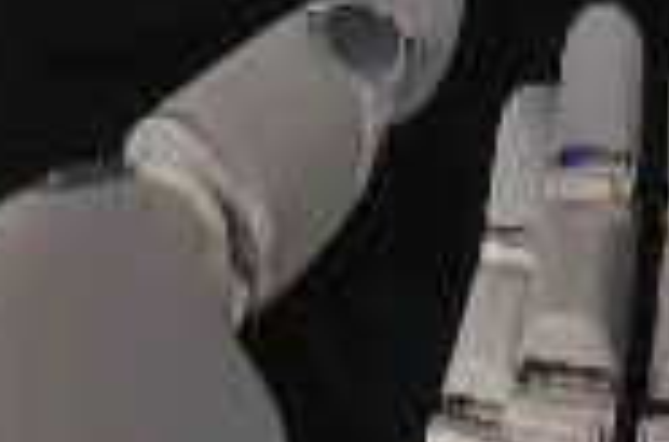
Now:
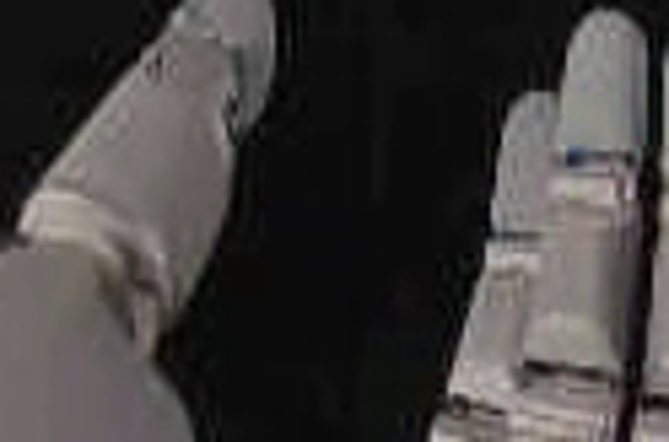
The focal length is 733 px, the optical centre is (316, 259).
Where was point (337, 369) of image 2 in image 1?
[349, 345]
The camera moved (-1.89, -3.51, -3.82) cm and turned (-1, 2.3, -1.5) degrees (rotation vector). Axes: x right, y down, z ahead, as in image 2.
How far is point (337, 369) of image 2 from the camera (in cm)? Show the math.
Match in image 1: (349, 345)
Lens distortion: too large to triangulate
Depth by eye ~ 75.7 cm
